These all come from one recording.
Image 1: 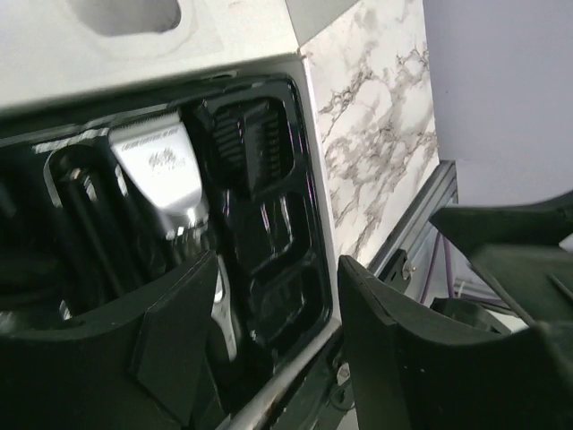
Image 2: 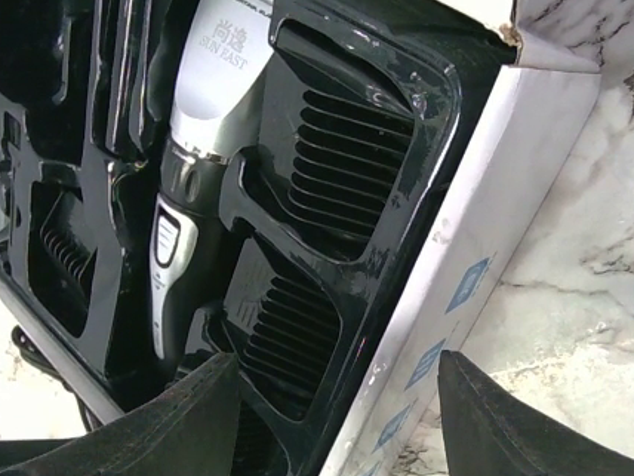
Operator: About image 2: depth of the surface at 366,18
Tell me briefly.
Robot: The camera is 139 millimetres from the surface at 366,18.
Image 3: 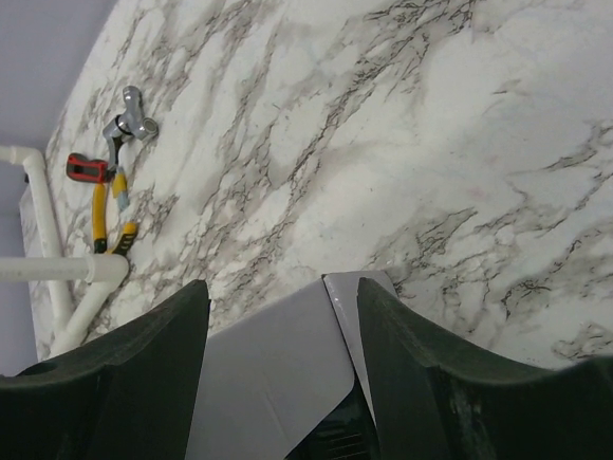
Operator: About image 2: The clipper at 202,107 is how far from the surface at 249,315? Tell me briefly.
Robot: That's roughly 69 millimetres.
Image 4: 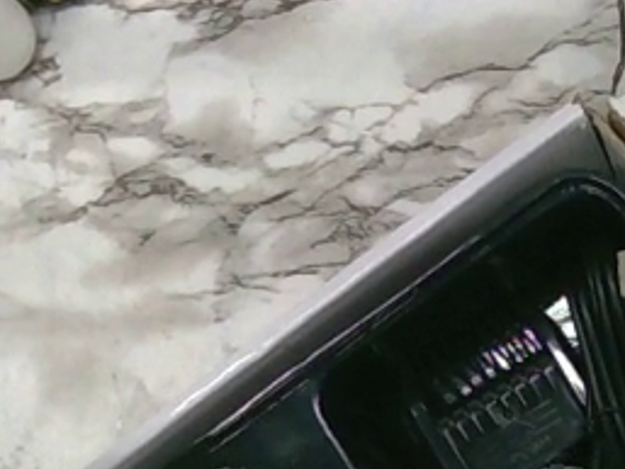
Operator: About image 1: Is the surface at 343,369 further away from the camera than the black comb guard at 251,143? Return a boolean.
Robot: true
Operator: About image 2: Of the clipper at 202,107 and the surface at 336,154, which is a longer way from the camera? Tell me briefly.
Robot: The clipper at 202,107, by depth.
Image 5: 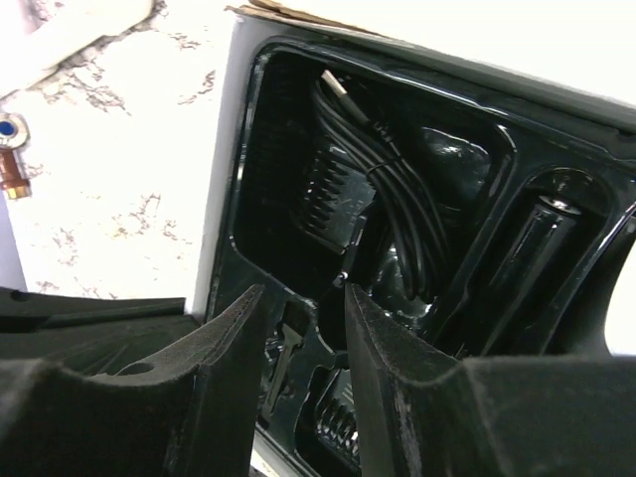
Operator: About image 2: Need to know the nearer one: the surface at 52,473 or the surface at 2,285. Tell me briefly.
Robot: The surface at 52,473 sits closer.
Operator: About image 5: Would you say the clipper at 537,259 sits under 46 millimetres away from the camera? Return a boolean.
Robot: false
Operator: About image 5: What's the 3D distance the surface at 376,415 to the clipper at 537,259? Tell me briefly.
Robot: 79 millimetres
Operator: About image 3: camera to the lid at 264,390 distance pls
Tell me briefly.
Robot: Roughly 163 millimetres.
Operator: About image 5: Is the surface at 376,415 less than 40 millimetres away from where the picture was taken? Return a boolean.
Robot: false
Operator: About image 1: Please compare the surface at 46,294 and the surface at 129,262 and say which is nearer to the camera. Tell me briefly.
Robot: Should be the surface at 46,294.
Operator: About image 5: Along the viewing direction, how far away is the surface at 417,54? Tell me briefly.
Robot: Approximately 111 millimetres.
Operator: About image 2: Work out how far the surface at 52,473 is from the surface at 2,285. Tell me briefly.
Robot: Estimated: 274 millimetres.
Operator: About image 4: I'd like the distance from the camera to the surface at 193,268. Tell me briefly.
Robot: Close to 345 millimetres.
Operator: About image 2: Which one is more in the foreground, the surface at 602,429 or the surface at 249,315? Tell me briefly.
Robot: The surface at 602,429, I think.
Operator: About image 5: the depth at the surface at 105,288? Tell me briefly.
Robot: That's 418 millimetres.
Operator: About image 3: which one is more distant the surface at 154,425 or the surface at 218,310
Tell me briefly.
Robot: The surface at 218,310 sits farther back.
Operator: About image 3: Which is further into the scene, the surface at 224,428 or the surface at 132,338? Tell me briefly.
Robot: The farther one is the surface at 224,428.
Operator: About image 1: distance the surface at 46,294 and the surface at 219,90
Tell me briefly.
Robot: I'd say 120 millimetres.
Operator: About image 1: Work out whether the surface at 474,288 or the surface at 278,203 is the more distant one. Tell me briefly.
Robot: My answer is the surface at 474,288.
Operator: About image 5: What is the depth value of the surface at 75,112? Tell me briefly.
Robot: Depth: 362 millimetres.
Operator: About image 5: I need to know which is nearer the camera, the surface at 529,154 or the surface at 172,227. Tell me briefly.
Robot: Looks like the surface at 529,154.
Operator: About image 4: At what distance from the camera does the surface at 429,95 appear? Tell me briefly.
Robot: The surface at 429,95 sits about 324 millimetres away.
